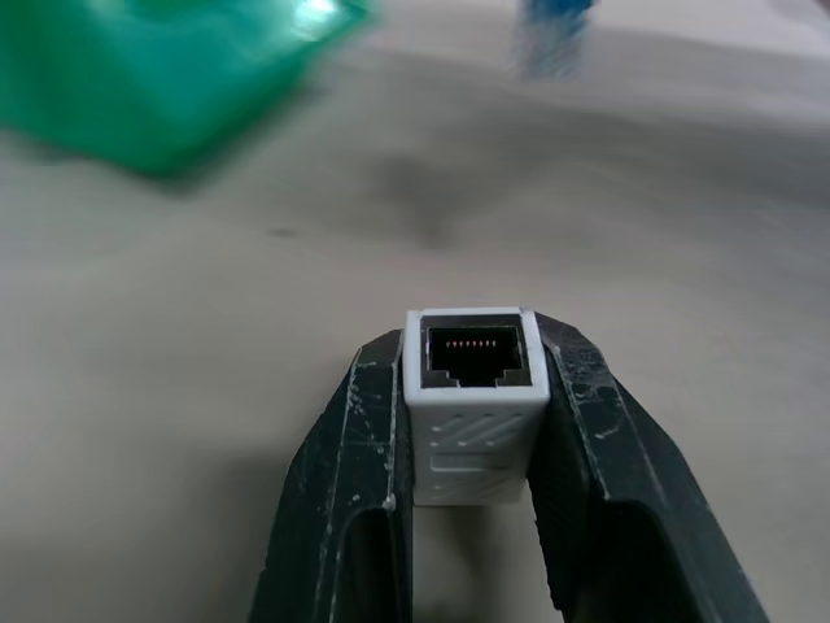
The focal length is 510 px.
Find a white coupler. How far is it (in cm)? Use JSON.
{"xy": [472, 395], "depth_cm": 7.1}
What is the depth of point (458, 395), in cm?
7.1
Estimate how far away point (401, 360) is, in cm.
8.0
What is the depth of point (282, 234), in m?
0.14
